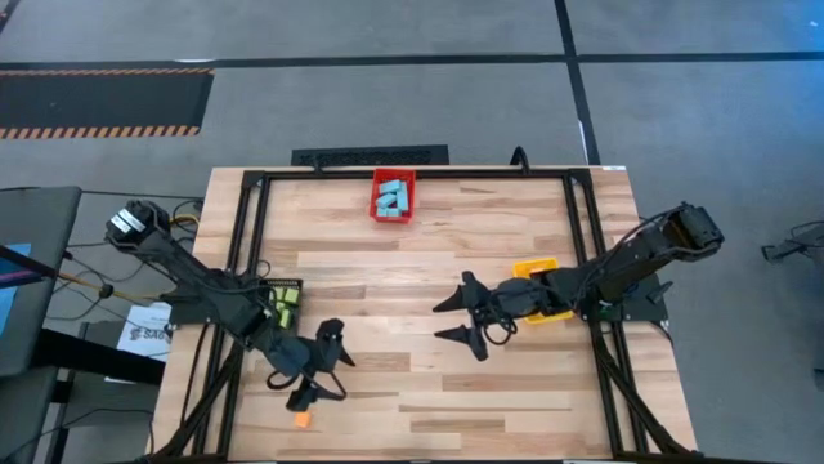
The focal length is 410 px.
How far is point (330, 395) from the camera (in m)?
0.788
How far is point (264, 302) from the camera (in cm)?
73.1
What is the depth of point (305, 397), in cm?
73.4
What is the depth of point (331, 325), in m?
0.819
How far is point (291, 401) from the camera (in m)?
0.741
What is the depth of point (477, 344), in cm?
74.3
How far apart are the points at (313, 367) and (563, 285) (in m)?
0.477
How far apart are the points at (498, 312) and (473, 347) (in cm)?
8.5
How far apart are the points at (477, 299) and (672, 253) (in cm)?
33.2
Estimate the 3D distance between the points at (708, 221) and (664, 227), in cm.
6.8
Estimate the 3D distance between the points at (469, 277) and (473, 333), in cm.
12.6
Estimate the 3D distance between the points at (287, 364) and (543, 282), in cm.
47.9
